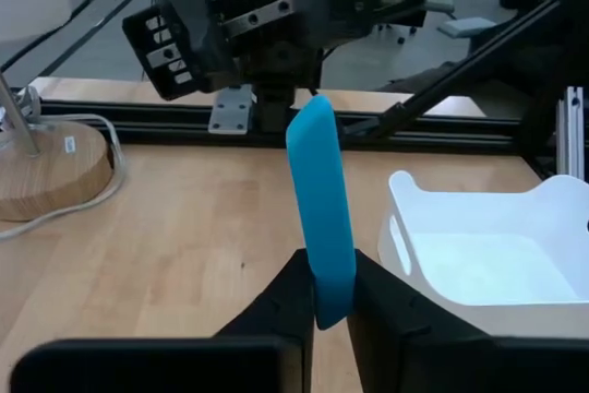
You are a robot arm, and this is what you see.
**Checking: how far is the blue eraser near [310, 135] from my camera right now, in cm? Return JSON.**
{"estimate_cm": 7.9}

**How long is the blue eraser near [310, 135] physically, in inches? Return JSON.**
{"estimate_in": 2.1}

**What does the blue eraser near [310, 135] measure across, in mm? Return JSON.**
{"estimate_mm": 11}

